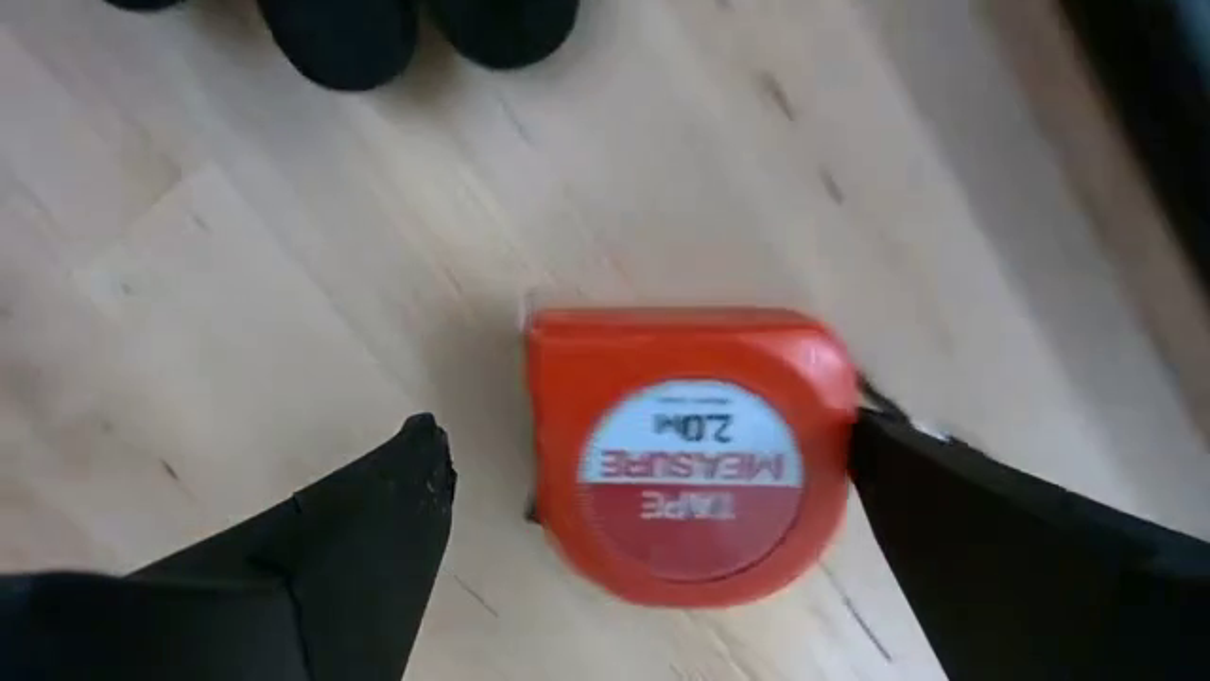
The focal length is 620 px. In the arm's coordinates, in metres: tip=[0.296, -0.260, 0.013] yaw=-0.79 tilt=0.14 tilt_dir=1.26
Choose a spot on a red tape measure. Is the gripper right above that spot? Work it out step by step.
Red tape measure: pixel (691, 460)
Where the gripper would land: (666, 442)
Offset right in the picture: about 0.005 m
Offset up in the picture: about -0.004 m
Picture right, in the arm's axes = (cos(yaw), sin(yaw)) = (cos(-0.79), sin(-0.79)) = (0.704, -0.710)
Picture up, in the arm's axes = (-sin(yaw), cos(yaw)) = (0.710, 0.704)
Move = offset right * picture right + offset up * picture up = 0.005 * (0.704, -0.710) + (-0.004) * (0.710, 0.704) = (0.001, -0.006) m
Goal = tip + move = (0.296, -0.260) + (0.001, -0.006) = (0.297, -0.266) m
Distance to move = sqrt(0.001^2 + (-0.006)^2) = 0.006 m
Lined up (within 0.02 m)? 0.006 < 0.02, so yes
